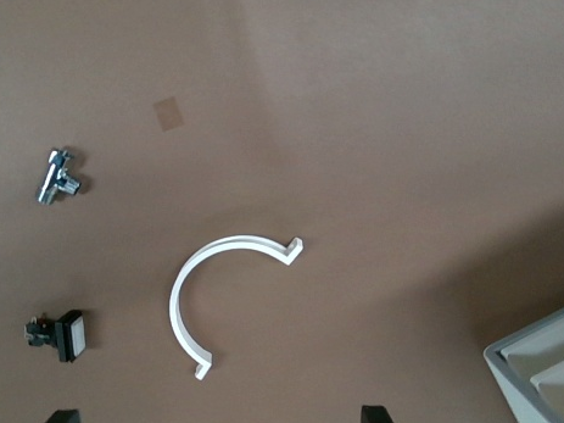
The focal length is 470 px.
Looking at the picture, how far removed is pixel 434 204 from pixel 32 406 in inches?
20.73

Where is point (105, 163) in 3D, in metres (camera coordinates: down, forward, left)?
(-0.049, 0.484, 0.184)

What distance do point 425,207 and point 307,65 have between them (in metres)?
0.200

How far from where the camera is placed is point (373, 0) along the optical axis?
0.477 m

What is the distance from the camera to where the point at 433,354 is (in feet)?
1.878

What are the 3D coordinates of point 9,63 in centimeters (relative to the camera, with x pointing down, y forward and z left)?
(-14.5, 45.4, 26.8)

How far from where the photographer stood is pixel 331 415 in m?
0.579

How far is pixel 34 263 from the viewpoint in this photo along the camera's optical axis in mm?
500

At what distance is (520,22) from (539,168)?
15.3 cm

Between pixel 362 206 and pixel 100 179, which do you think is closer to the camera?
pixel 100 179

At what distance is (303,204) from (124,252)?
203mm

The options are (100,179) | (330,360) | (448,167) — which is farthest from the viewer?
(330,360)

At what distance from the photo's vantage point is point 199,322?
534mm

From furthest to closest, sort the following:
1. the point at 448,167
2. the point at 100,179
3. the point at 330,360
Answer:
the point at 330,360 > the point at 448,167 > the point at 100,179

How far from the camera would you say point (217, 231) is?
0.511 m

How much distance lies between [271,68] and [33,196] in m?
0.281

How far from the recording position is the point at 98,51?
0.460 meters

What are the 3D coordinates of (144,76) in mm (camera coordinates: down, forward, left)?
(-134, 470, 137)

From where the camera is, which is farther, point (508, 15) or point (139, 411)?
point (139, 411)

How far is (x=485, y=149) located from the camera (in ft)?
1.709

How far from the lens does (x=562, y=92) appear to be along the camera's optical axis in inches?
20.28

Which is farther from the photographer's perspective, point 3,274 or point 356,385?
point 356,385

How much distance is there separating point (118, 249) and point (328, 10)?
1.073ft
